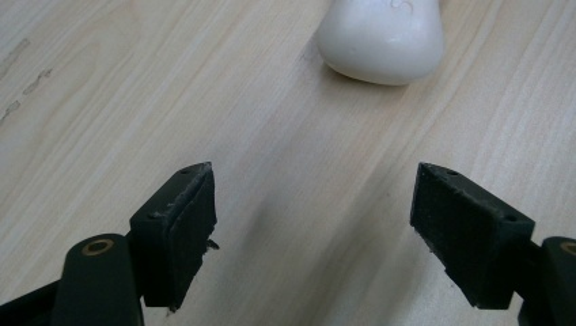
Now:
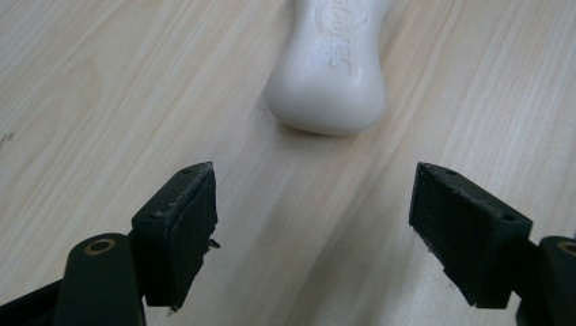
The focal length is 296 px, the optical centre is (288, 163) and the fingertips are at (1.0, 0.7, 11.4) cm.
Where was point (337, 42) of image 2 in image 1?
out of view
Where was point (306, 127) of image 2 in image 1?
[357, 73]
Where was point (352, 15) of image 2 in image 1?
out of view
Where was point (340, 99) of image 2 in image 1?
[399, 42]
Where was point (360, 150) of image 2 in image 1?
[409, 104]
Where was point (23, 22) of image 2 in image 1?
out of view
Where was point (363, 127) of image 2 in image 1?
[418, 75]
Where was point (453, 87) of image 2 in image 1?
[509, 47]
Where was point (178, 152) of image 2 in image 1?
[218, 97]
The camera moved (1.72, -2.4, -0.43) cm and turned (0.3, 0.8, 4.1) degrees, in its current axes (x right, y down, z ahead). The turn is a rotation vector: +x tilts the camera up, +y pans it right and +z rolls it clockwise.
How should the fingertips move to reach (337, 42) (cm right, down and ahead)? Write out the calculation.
Match in image 1: out of view, so can't triangulate
Depth ≈ 12.1 cm
Right of the camera = (x − centre x) × depth ÷ focal length = (337 − 288) × 12.1 ÷ 296 = 2.0 cm
Down from the camera = (y − centre y) × depth ÷ focal length = (42 − 163) × 12.1 ÷ 296 = -4.9 cm
Offset = (right, down, depth) − fingertips = (2.0, -4.9, 12.1) − (1.0, 0.7, 11.4) = (1.0, -5.6, 0.7) cm
Between the fingers? no
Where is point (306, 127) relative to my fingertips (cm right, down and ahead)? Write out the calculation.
Match in image 1: (357, 73)
Lens distortion: small
Corrected for the turn = (357, 73) rotated by (-0.3, -0.8, -4.1) degrees = (346, 70)
Shift in y = 70 − 127 = -57 px
Pixels from centre = 70 − 163 = -93 px
Depth = (focal length × move down − pixels from centre × move ahead) ÷ shift = (296 × (-2.4) − (-93) × (-0.43)) ÷ (-57) = (-710.4 − 39.99) ÷ (-57) = -750.39 ÷ (-57) = 13.2 cm
Right of the camera = (x − centre x) × depth ÷ focal length = (306 − 288) × 13.2 ÷ 296 = 0.8 cm
Down from the camera = (y − centre y) × depth ÷ focal length = (127 − 163) × 13.2 ÷ 296 = -1.6 cm
Offset = (right, down, depth) − fingertips = (0.8, -1.6, 13.2) − (1.0, 0.7, 11.4) = (-0.2, -2.3, 1.8) cm
Between the fingers? no
